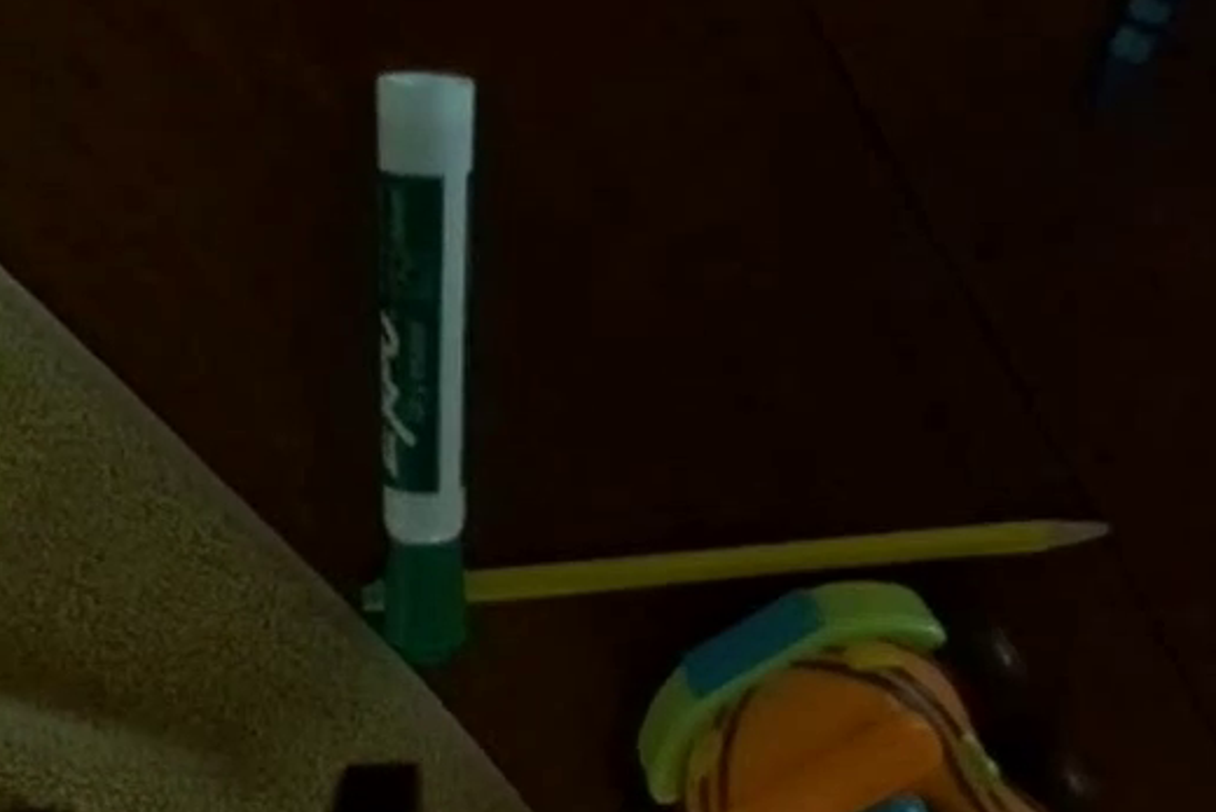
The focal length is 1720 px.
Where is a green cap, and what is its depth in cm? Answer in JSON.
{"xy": [424, 611], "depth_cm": 36.5}
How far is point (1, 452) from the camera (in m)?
0.35
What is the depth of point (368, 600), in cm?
38.0
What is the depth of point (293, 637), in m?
0.38
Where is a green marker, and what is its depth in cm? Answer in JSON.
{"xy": [424, 97], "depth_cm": 32.4}
